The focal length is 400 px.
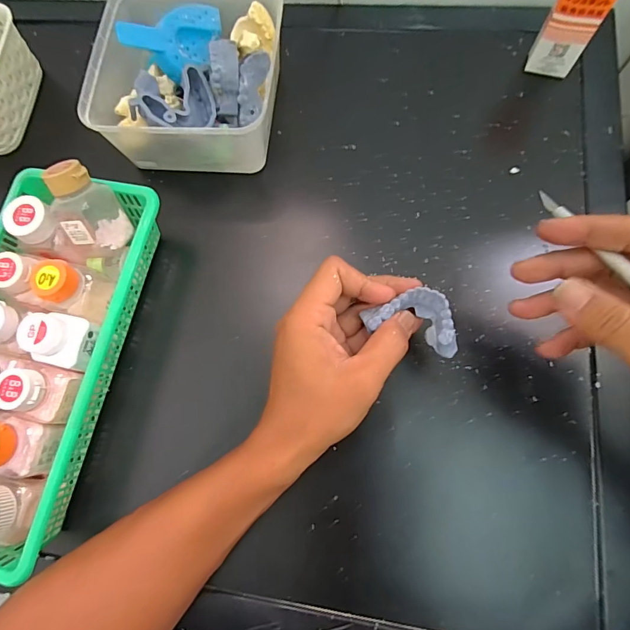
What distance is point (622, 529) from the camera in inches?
11.60

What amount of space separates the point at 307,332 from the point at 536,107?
326 millimetres

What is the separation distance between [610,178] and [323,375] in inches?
12.49

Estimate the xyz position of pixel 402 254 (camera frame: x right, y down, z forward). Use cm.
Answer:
(7.6, -5.2, 36.0)

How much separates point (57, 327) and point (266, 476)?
18.7 cm

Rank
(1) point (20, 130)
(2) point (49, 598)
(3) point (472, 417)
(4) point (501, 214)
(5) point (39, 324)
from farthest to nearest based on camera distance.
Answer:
(1) point (20, 130) → (4) point (501, 214) → (3) point (472, 417) → (5) point (39, 324) → (2) point (49, 598)

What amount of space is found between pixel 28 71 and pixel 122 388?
1.172ft

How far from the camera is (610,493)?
0.30 meters

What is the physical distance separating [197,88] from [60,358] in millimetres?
262

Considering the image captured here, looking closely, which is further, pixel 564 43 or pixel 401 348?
pixel 564 43

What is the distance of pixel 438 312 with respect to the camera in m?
0.28

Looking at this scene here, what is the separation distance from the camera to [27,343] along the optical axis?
0.28m

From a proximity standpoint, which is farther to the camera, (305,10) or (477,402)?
(305,10)

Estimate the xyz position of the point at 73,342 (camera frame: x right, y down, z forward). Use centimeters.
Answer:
(-18.4, 2.1, 29.4)

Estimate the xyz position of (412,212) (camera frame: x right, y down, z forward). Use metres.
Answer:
(0.087, -0.092, 0.371)

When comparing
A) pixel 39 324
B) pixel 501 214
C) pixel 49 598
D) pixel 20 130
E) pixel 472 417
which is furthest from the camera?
pixel 20 130

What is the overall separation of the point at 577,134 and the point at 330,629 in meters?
0.46

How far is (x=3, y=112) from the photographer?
1.275ft

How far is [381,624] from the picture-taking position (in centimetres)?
28.2

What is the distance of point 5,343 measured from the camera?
0.966 ft

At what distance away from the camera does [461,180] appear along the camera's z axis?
37.7 cm

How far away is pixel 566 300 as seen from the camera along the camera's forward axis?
23.2cm

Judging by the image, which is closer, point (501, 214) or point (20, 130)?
point (501, 214)
